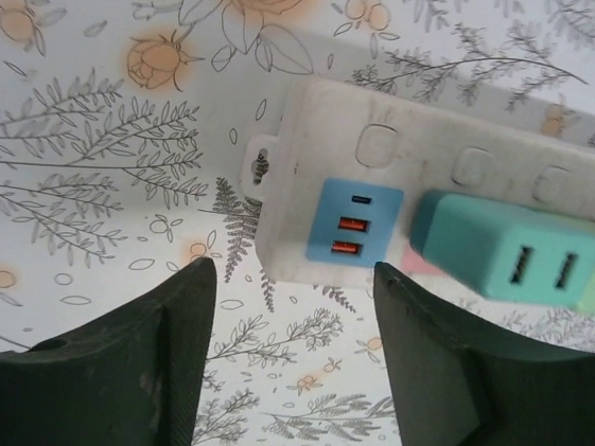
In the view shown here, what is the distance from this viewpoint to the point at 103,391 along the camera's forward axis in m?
0.065

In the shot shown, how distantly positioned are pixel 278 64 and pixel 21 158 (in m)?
0.103

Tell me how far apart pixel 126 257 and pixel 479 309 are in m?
0.190

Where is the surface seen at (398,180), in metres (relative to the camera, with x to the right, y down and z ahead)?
(0.038, -0.016, 0.159)

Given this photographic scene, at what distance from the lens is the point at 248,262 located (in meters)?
0.190

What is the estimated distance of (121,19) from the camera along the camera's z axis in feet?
0.468

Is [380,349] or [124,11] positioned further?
[380,349]

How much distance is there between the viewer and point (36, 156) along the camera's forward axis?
0.499ft

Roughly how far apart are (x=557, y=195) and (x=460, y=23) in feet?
0.277

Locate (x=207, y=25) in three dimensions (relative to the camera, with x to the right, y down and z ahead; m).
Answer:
(-0.033, -0.073, 0.150)

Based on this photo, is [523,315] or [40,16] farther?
[523,315]

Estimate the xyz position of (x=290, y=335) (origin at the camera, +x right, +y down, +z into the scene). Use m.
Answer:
(-0.004, 0.057, 0.211)

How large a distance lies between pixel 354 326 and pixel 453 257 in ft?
0.305

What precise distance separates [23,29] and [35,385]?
0.450ft

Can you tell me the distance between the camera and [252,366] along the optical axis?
213 mm

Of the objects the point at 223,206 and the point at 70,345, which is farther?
the point at 223,206

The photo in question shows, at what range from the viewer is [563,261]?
0.425ft

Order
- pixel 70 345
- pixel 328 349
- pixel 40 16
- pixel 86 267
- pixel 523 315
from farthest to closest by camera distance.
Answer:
pixel 523 315 → pixel 328 349 → pixel 86 267 → pixel 40 16 → pixel 70 345

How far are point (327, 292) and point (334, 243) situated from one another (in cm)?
5.0

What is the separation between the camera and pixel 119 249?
17.3 centimetres

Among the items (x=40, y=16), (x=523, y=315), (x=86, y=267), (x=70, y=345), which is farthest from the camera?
(x=523, y=315)

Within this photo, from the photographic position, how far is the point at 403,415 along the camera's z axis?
108 mm

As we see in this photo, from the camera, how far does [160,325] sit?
9.1 centimetres
